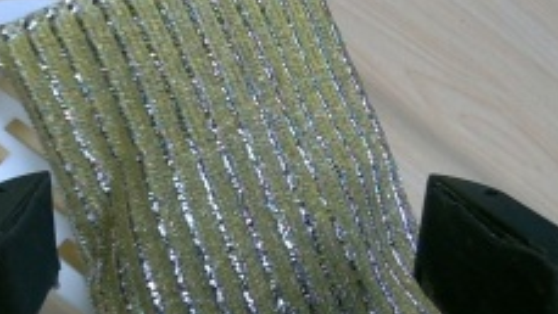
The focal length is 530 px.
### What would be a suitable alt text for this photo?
A wrist-camera view of a glittery striped textile lying over a pale wood-look surface, between two black gripper fingers.

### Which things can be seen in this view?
Striped shiny cloth or sponge, black gripper fingers, white slotted object, wood-look surface

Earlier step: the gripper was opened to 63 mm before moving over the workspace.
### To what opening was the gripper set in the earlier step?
63 mm

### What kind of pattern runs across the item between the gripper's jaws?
It has parallel stripes, with shiny silver lines alternating with yellow-green bands.

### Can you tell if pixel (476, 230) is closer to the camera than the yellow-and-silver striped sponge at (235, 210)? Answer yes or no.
yes

